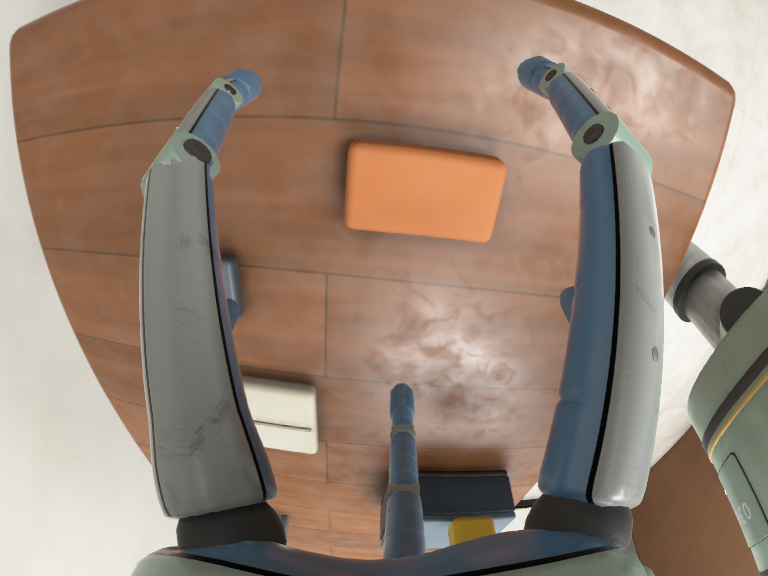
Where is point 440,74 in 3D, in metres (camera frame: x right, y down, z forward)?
(0.042, -0.159, 0.237)

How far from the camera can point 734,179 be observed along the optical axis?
1.017 metres

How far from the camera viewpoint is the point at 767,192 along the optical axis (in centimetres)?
101.7

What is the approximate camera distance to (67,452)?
17.67 inches

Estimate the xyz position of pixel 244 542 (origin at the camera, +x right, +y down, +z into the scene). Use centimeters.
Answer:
(-1.5, 2.8, 3.1)

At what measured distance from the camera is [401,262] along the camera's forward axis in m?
0.326

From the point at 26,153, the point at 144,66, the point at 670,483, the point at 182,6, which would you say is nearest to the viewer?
the point at 182,6

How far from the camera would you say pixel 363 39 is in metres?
0.223

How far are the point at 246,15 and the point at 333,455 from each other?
1.808 ft

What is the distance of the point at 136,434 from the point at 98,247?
404mm

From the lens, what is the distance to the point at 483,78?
23.7 cm

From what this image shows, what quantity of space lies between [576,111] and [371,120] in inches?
8.36

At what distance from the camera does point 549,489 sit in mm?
37

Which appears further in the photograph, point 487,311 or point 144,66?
point 487,311

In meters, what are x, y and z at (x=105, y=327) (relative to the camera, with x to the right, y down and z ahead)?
(-0.369, 0.052, 0.383)

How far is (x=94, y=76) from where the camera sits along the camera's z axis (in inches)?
8.62

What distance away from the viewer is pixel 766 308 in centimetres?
24.9

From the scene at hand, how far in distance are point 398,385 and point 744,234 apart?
2.024m

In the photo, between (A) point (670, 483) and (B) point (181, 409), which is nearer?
(B) point (181, 409)

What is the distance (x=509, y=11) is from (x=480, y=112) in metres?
0.087

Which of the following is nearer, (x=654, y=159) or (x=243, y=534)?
(x=243, y=534)

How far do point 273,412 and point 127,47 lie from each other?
426 mm

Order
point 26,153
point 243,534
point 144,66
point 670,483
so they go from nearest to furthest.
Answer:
point 243,534 < point 144,66 < point 26,153 < point 670,483
